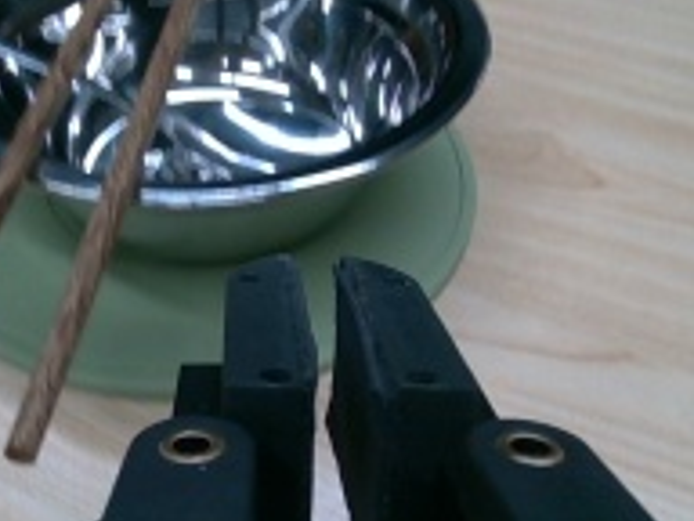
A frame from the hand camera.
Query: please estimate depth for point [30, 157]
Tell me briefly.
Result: The depth of point [30, 157] is 14.5 cm.
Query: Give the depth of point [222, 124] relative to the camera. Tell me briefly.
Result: The camera sees point [222, 124] at a depth of 23.1 cm.
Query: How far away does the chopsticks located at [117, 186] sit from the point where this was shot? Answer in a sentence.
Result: The chopsticks located at [117, 186] appear at a camera distance of 15.0 cm.
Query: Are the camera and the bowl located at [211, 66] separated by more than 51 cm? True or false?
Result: false
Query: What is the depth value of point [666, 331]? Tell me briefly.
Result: The camera depth at point [666, 331] is 20.1 cm.
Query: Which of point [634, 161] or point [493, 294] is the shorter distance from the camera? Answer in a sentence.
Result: Between point [634, 161] and point [493, 294], the lens is nearest to point [493, 294].
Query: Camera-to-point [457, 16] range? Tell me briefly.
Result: Point [457, 16] sits 20.1 cm from the camera.
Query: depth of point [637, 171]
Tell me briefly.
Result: The z-distance from the camera to point [637, 171] is 24.5 cm.
